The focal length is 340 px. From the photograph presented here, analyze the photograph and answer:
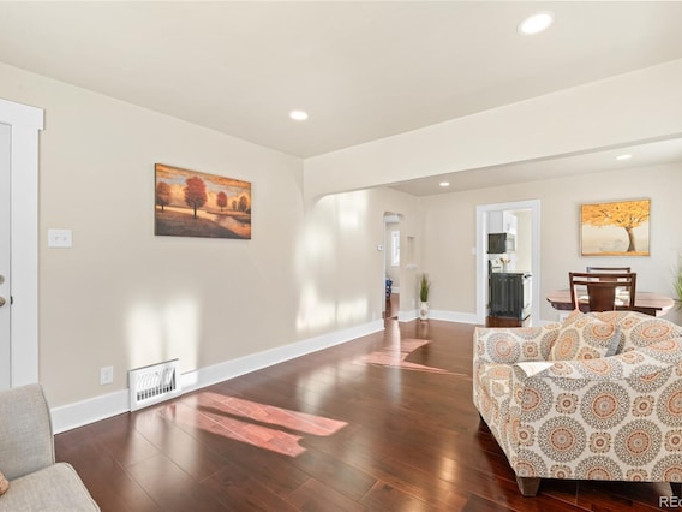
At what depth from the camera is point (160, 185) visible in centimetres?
296

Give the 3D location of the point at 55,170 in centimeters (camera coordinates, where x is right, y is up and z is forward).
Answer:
(-200, 60, 246)

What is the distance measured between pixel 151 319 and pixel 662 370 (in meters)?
3.38

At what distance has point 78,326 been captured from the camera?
255 cm

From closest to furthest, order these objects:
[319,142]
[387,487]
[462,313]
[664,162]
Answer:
[387,487], [319,142], [664,162], [462,313]

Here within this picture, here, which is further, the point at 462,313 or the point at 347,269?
the point at 462,313

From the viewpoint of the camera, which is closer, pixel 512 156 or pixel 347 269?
pixel 512 156

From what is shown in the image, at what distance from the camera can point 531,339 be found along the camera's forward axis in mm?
2243

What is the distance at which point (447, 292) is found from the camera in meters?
6.39

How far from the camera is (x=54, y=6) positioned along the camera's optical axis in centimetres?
172

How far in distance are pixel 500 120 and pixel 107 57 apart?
2.78 metres

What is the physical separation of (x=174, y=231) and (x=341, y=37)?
2.13 meters

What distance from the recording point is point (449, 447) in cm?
213

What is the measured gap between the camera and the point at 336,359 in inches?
157

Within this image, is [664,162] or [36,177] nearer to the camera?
[36,177]

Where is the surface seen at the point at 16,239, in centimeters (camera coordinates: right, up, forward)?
(-213, 11, 230)

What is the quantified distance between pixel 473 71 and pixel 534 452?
87.8 inches

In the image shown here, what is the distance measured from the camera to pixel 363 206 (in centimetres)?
523

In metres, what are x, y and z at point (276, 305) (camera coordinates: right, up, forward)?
(-0.73, -0.57, 3.93)

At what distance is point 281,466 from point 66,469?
3.58ft

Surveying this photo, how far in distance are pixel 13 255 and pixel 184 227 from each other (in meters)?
1.12

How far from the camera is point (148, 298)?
2.92 m

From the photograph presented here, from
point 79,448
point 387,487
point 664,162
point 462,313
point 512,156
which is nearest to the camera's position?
point 387,487
